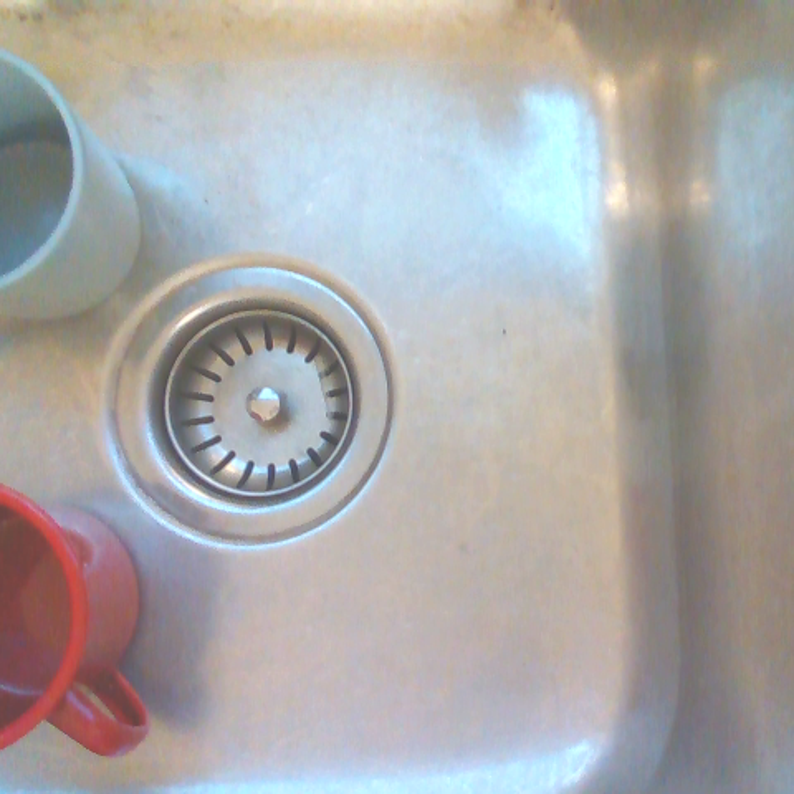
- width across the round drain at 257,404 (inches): 3.0
